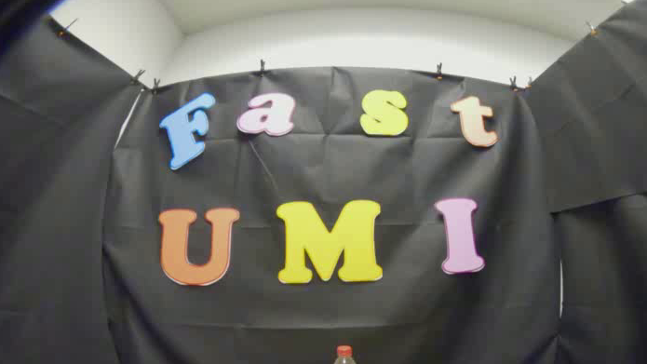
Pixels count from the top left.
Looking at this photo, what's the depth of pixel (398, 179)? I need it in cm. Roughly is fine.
108
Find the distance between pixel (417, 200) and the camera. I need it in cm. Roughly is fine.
103
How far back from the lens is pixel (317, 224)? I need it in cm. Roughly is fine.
102
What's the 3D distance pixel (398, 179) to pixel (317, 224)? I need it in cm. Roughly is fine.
35
